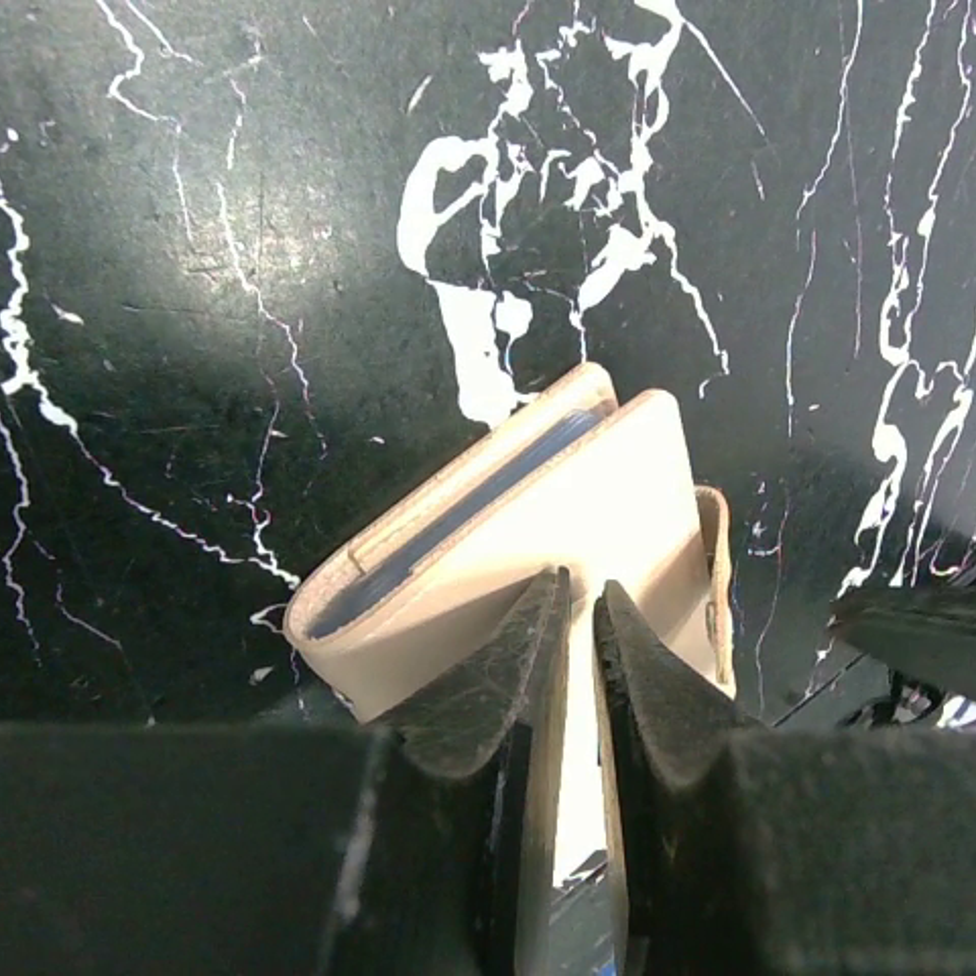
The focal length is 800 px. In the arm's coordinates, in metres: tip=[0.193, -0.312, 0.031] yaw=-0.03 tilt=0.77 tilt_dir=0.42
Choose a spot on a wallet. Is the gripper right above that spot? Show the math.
Wallet: pixel (582, 486)
Going straight down, the gripper lands at: (573, 592)
Offset right in the picture ≈ 0.003 m
Offset up in the picture ≈ 0.022 m
Picture right, in the arm's axes = (cos(yaw), sin(yaw)) = (cos(-0.03), sin(-0.03)) = (1.000, -0.030)
Picture up, in the arm's axes = (-sin(yaw), cos(yaw)) = (0.030, 1.000)
Move = offset right × picture right + offset up × picture up = 0.003 × (1.000, -0.030) + 0.022 × (0.030, 1.000) = (0.004, 0.022) m
Target = tip + move = (0.193, -0.312) + (0.004, 0.022) = (0.197, -0.290) m
Distance to move = √(0.004² + 0.022²) = 0.022 m
Lined up (within 0.02 m)? 0.022 ≥ 0.02, so no
